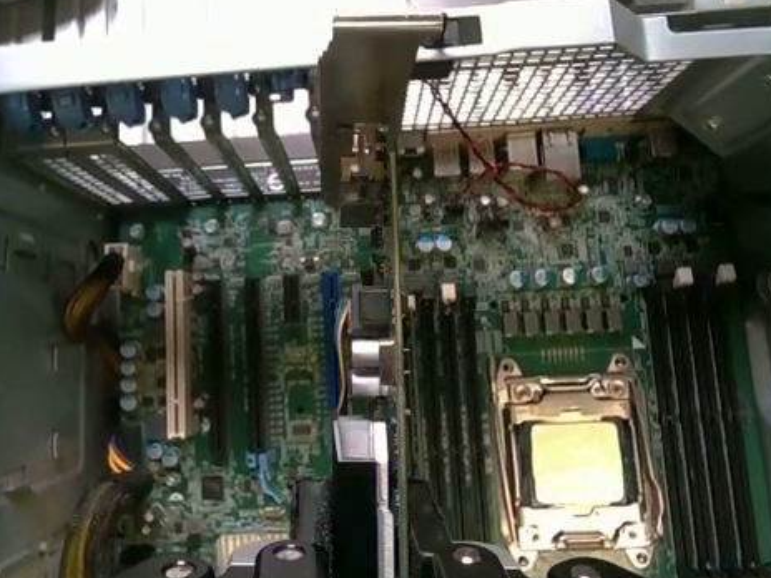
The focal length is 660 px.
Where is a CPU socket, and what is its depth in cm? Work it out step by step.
Pixel: (580, 489)
Edges: (501, 468), (650, 459)
Size in pixels = √((650 - 501)² + (468 - 459)²) = 149 px
Real size ≈ 7.3 cm
Distance = focal length × real size / size in pixels = 660 × 7.3 / 149 = 32.3 cm
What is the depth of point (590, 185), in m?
0.344
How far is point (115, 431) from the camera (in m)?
0.347
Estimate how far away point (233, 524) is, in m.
0.333
